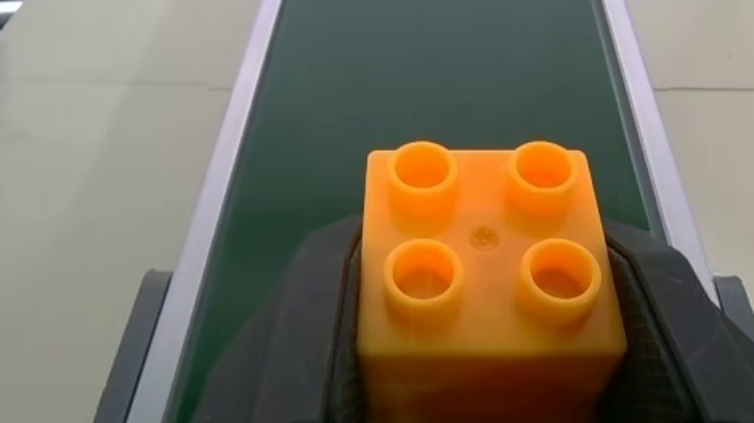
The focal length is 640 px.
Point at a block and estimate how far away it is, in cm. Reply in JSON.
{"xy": [485, 340], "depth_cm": 7.1}
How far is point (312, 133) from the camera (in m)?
0.132
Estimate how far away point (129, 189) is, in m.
0.220
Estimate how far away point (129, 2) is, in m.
0.295
